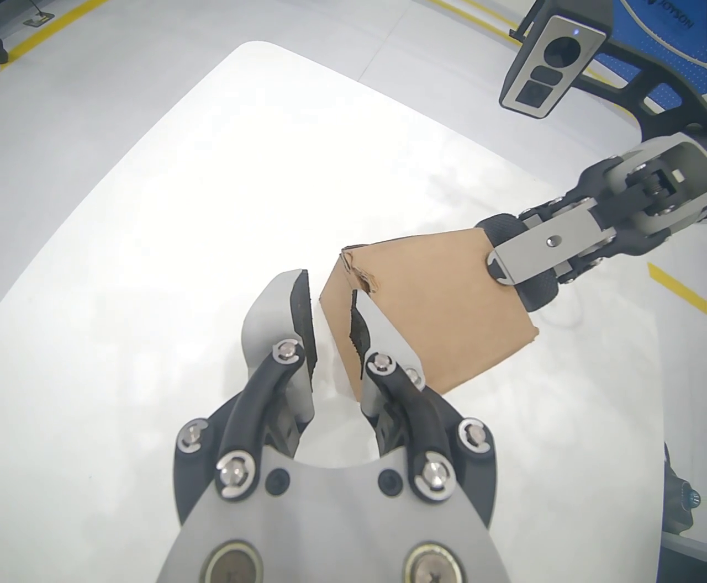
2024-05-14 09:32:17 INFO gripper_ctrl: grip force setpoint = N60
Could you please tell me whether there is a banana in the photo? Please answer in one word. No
how far between the carton located at (436, 309) and the surface at (389, 130)
A rough figure will do. 247 millimeters
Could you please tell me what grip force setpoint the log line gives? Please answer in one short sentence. The grip force setpoint in the log line is N60.
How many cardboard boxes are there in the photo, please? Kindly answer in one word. One
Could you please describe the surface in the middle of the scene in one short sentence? It is a smooth white tabletop with a rounded corner.
